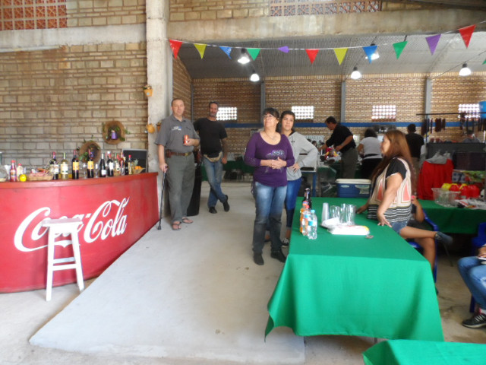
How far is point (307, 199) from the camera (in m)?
3.308
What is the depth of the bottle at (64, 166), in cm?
376.1
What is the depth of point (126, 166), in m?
4.302
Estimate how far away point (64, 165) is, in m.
3.722
